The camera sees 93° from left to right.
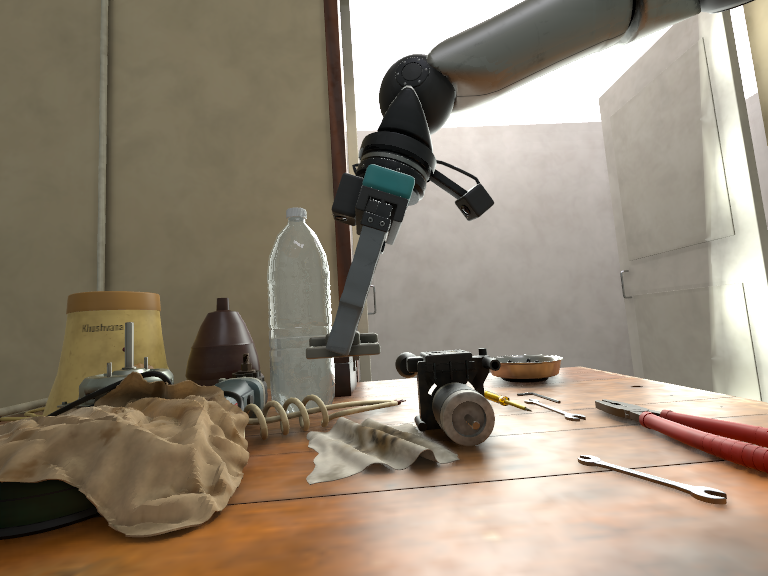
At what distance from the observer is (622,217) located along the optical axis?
1960mm

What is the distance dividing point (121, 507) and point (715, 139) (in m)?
2.010

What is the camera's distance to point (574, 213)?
3233 mm

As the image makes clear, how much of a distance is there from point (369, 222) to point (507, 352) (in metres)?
3.051

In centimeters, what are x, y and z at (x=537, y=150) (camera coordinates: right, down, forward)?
(137.5, -123.1, 327.9)

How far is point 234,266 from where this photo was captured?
99.1 cm

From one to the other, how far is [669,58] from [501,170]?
1.649 m

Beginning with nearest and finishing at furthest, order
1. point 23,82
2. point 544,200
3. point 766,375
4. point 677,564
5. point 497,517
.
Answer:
point 677,564 < point 497,517 < point 23,82 < point 766,375 < point 544,200

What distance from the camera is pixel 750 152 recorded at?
1.319 m

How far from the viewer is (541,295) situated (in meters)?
3.145

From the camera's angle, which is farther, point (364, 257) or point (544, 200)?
point (544, 200)

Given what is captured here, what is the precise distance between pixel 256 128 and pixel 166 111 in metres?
0.255

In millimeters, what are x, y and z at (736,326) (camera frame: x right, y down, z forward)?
(1329, 145, 1381)

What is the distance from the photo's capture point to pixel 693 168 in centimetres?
152.0

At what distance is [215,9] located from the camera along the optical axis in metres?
1.065

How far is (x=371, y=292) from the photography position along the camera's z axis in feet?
10.126

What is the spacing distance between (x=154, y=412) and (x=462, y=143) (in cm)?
333.7

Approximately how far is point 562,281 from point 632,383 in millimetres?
2765

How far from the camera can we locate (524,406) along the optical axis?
49.1 centimetres

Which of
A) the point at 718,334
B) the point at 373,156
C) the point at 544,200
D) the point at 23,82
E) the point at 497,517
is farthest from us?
the point at 544,200

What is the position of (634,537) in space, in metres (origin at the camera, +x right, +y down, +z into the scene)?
(0.143, 0.143, 0.209)

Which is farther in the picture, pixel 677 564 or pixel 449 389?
pixel 449 389
